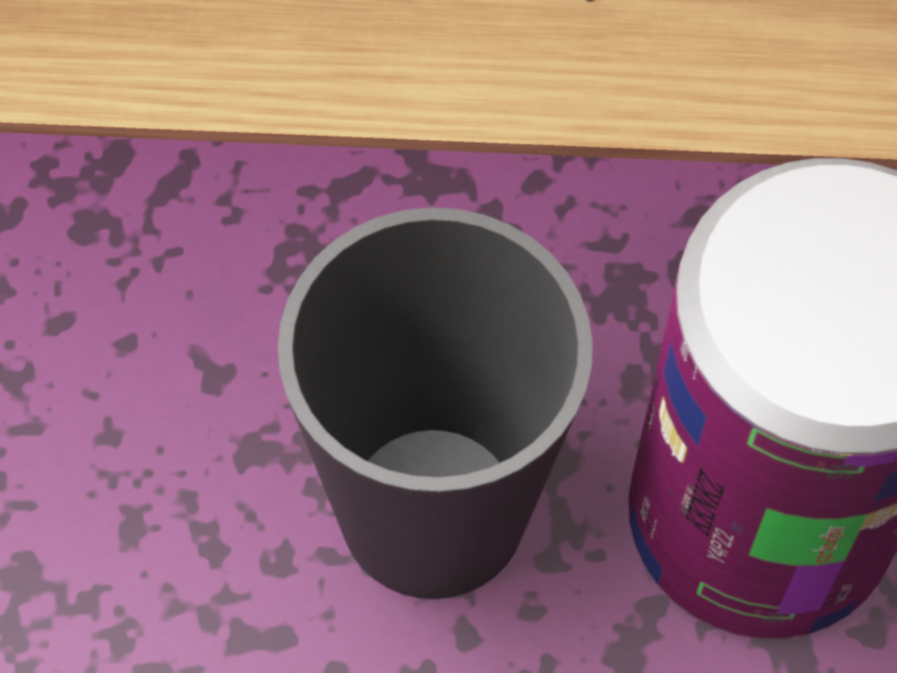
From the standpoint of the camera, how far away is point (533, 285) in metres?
0.474

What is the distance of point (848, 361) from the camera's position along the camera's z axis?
0.425 metres

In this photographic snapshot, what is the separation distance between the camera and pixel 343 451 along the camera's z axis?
17.53 inches

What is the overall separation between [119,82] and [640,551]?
191 mm

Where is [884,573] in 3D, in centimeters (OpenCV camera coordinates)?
(10.4, 5.6, 52.1)

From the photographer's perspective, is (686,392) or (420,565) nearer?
(686,392)

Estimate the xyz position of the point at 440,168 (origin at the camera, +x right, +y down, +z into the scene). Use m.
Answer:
(-0.002, -0.045, 0.584)

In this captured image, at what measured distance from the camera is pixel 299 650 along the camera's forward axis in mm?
525

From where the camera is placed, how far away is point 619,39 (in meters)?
0.596

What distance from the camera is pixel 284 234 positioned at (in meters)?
0.575

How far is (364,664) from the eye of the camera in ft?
1.717

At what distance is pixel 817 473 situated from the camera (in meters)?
0.431

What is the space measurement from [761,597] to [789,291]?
9.5 centimetres

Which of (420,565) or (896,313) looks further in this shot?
(420,565)

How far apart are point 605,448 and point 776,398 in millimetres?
131

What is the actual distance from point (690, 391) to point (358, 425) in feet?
0.366
